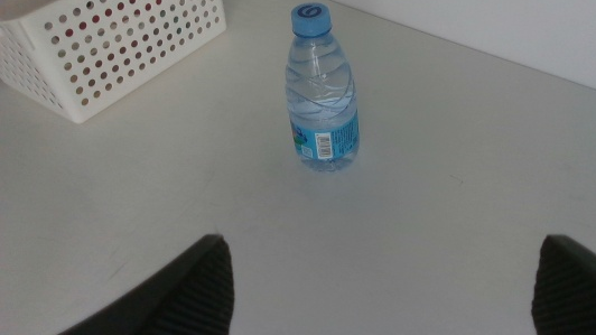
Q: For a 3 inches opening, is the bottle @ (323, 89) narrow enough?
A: Yes
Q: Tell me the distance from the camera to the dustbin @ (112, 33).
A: 21.5 inches
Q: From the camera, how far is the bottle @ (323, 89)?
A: 17.0 inches
